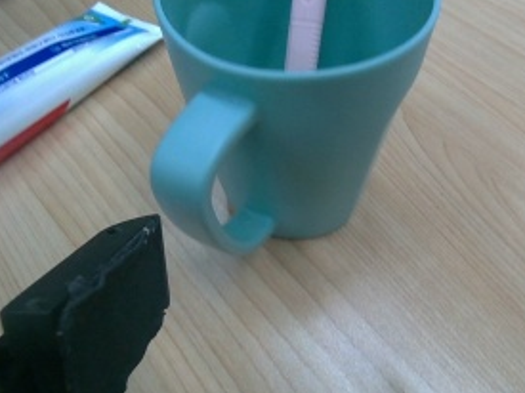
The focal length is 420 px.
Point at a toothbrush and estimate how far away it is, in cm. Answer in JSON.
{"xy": [306, 23], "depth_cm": 15.1}
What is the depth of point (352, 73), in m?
0.10
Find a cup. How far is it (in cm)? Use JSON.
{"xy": [314, 102], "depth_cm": 10.9}
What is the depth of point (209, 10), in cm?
15.4
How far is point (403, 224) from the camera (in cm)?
19.7
